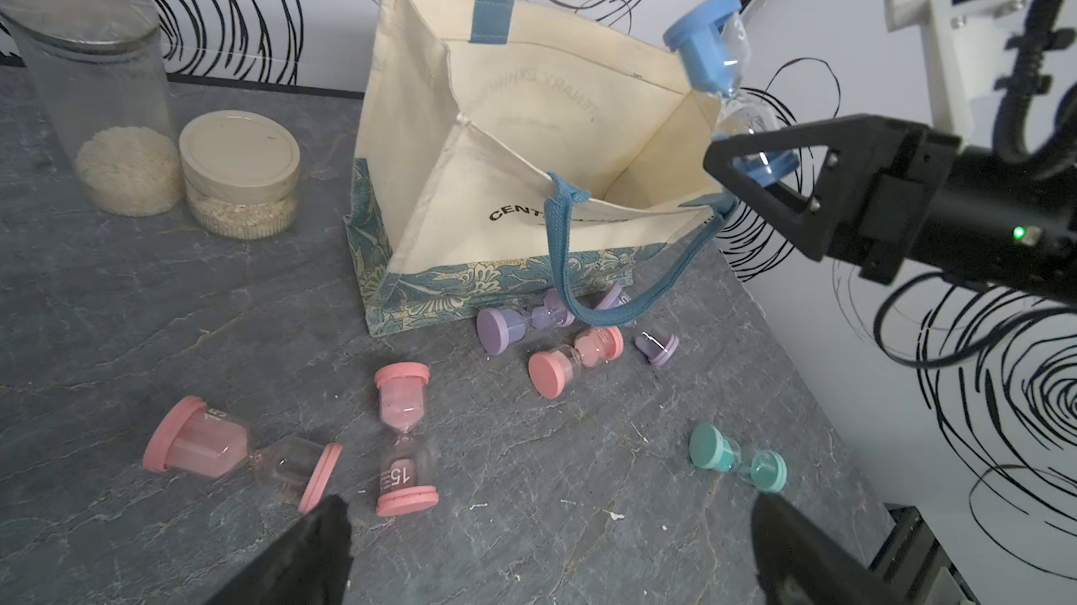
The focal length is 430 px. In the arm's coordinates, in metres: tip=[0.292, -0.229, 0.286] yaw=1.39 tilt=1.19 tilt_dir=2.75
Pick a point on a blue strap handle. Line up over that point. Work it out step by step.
Blue strap handle: pixel (559, 206)
Going straight down, the gripper lands at: (354, 590)
Gap right in the image ≈ 0.046 m
Gap up in the image ≈ 0.174 m
Image right, in the arm's axes = (cos(yaw), sin(yaw)) = (cos(1.39), sin(1.39)) = (0.180, 0.984)
Image up, in the arm's axes = (-sin(yaw), cos(yaw)) = (-0.984, 0.180)
Move = gap right · image right + gap up · image up = 0.046 · (0.180, 0.984) + 0.174 · (-0.984, 0.180) = (-0.163, 0.077) m
Target = tip + move = (0.292, -0.229) + (-0.163, 0.077) = (0.129, -0.152) m
Distance to move = √((-0.163)² + 0.077²) = 0.180 m
Already lined up (within 0.02 m)? 0.180 ≥ 0.02, so no
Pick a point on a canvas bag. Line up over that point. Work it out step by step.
Canvas bag: pixel (512, 91)
Going straight down, the gripper lands at: (354, 590)
Gap right in the image ≈ 0.026 m
Gap up in the image ≈ 0.352 m
Image right, in the arm's axes = (cos(yaw), sin(yaw)) = (cos(1.39), sin(1.39)) = (0.180, 0.984)
Image up, in the arm's axes = (-sin(yaw), cos(yaw)) = (-0.984, 0.180)
Move = gap right · image right + gap up · image up = 0.026 · (0.180, 0.984) + 0.352 · (-0.984, 0.180) = (-0.342, 0.089) m
Target = tip + move = (0.292, -0.229) + (-0.342, 0.089) = (-0.050, -0.140) m
Distance to move = √((-0.342)² + 0.089²) = 0.353 m
Already lined up (within 0.02 m)? 0.353 ≥ 0.02, so no
